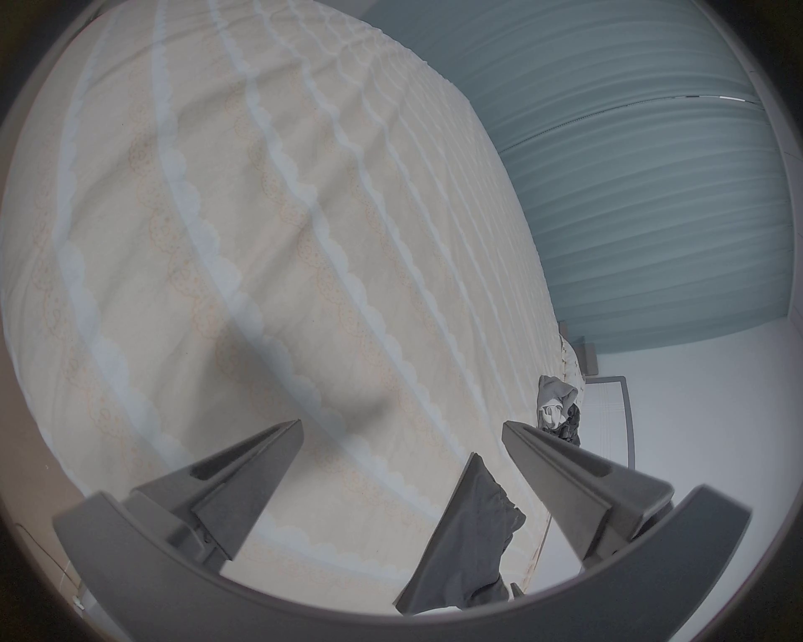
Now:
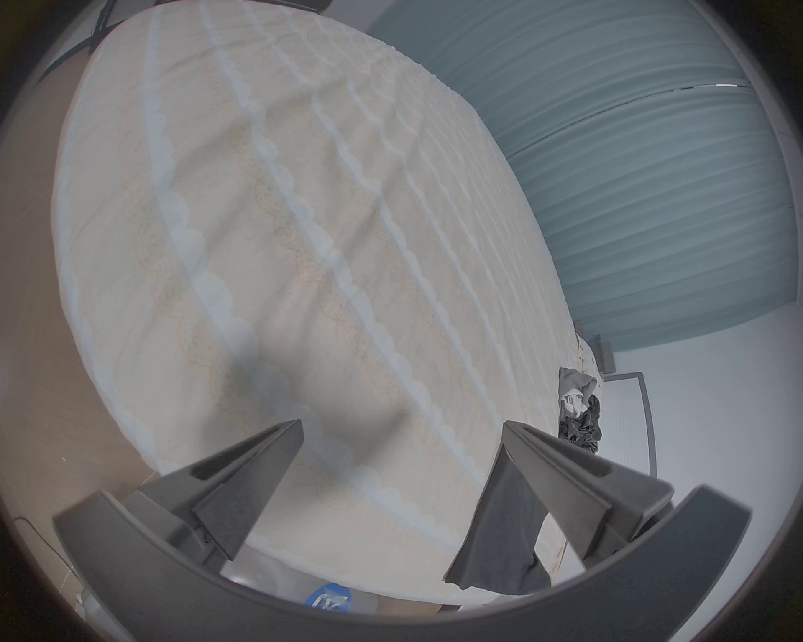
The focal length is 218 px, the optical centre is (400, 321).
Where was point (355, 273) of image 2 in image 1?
[267, 315]
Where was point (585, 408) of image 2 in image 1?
[563, 419]
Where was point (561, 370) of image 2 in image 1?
[541, 379]
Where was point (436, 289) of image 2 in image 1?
[384, 318]
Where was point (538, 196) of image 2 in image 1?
[530, 193]
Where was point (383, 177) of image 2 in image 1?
[323, 179]
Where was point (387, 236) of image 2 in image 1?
[318, 258]
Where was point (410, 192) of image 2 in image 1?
[361, 196]
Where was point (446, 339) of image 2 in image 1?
[393, 377]
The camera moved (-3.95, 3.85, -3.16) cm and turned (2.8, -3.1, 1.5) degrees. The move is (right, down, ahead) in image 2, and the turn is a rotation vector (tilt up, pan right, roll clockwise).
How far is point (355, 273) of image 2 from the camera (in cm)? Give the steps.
In image 1: (267, 315)
Lens distortion: too large to triangulate
Depth ≈ 15.2 cm
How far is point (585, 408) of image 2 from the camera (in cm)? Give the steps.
In image 1: (563, 419)
Lens distortion: too large to triangulate
Depth ≈ 51.1 cm
